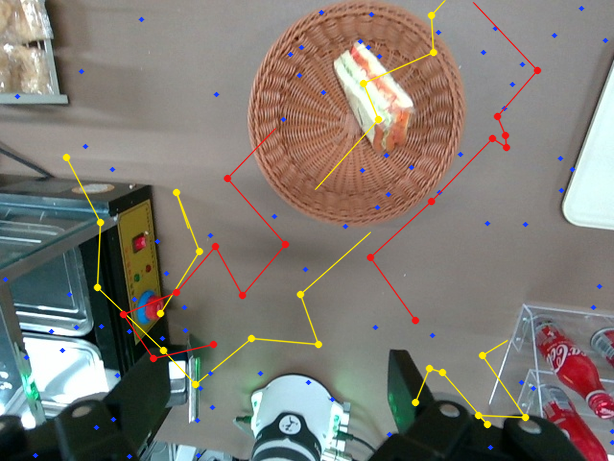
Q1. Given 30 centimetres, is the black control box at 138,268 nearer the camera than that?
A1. no

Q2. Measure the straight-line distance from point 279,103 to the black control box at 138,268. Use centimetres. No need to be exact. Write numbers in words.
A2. thirty-five centimetres

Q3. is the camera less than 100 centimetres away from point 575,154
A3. yes

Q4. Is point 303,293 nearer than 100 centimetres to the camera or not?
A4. yes

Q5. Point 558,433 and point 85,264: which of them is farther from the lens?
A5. point 85,264

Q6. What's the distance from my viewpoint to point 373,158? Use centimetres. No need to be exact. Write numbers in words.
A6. fifty-six centimetres

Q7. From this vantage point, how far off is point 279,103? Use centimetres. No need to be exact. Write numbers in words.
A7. fifty-five centimetres

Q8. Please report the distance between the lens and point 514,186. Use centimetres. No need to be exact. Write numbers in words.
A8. fifty-six centimetres

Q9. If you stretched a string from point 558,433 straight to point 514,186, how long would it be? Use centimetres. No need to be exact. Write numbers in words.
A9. fifty-five centimetres

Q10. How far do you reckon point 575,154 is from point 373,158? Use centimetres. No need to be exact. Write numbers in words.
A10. twenty-nine centimetres

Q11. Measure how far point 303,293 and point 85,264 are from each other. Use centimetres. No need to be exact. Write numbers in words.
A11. thirty-five centimetres

